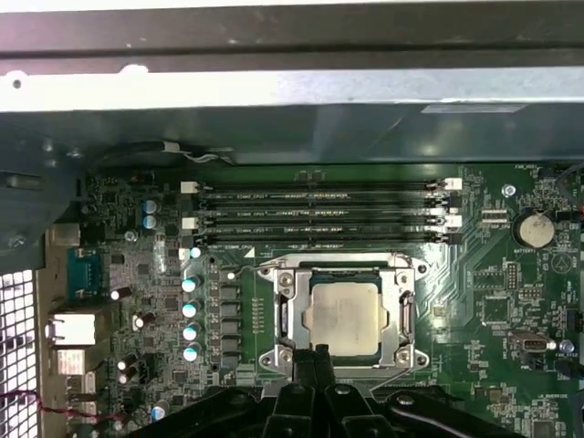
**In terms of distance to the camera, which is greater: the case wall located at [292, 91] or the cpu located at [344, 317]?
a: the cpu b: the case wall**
a

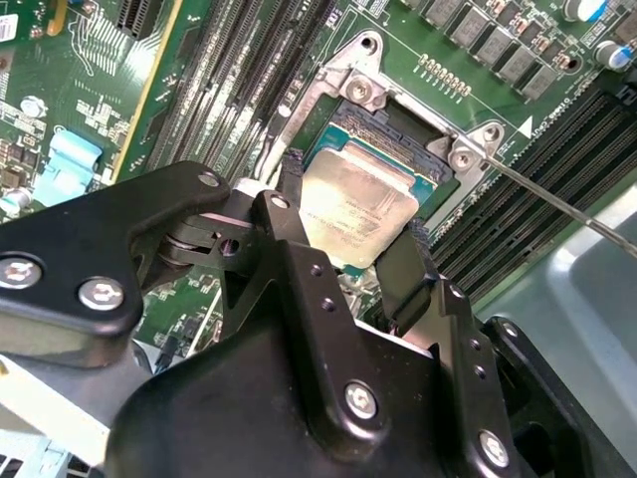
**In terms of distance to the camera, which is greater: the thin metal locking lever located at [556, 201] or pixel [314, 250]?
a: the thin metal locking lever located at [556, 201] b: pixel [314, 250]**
a

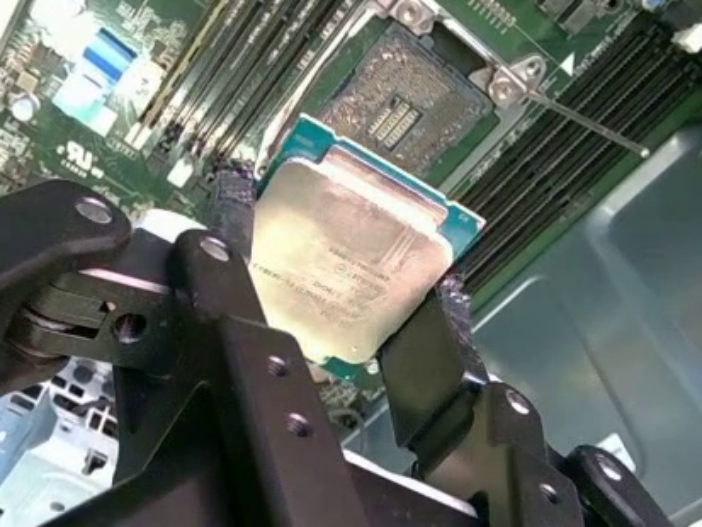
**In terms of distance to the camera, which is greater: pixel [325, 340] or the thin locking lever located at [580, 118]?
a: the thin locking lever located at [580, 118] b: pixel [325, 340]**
a

